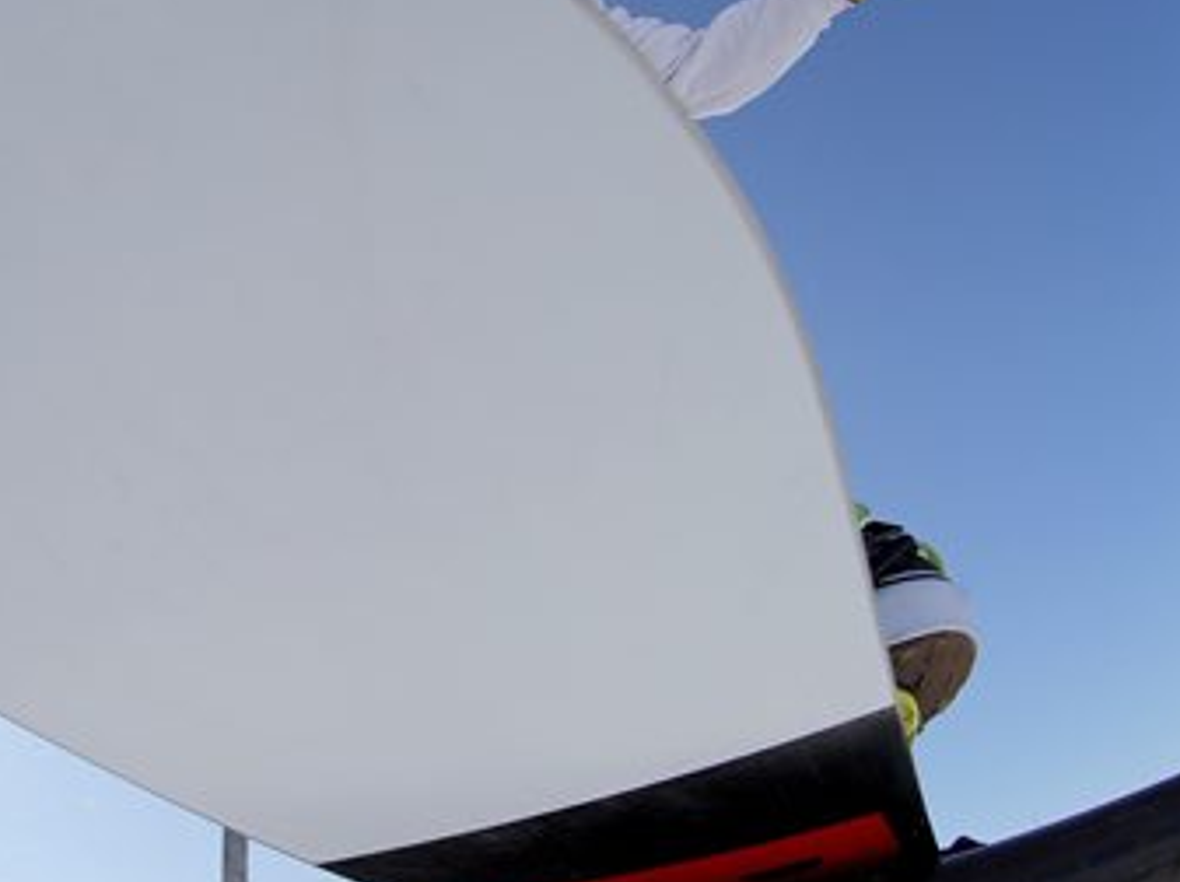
**What's the jacket sleeve's width?**
About 0.16 m, judging by the image.

**The jacket sleeve is how far from the camera?**
2.38 m.

